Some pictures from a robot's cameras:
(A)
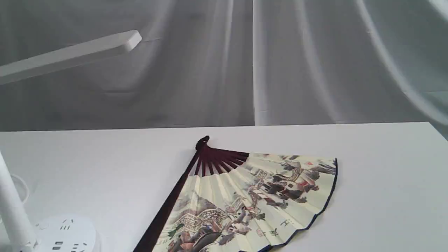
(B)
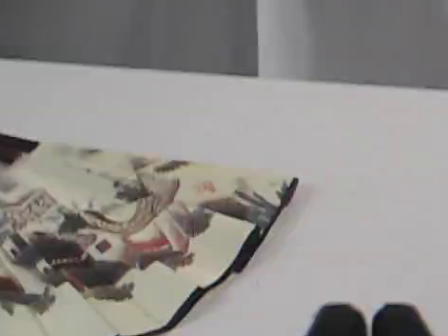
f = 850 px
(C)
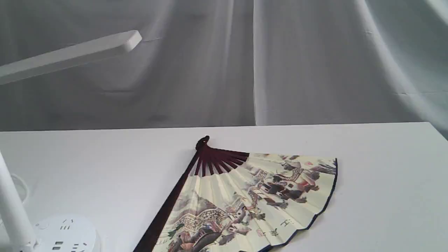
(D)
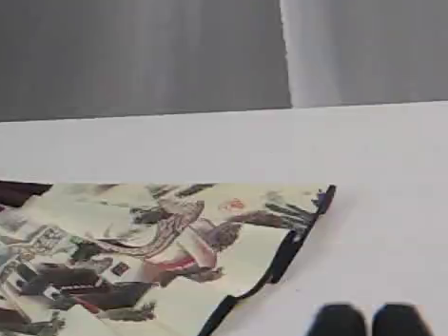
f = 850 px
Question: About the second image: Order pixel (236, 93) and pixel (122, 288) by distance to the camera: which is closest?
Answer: pixel (122, 288)

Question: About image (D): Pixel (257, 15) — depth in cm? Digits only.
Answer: 87

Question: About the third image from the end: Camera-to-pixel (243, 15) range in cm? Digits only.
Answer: 94

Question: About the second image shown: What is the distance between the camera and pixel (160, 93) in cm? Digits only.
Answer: 70

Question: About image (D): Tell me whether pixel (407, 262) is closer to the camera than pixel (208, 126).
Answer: Yep.

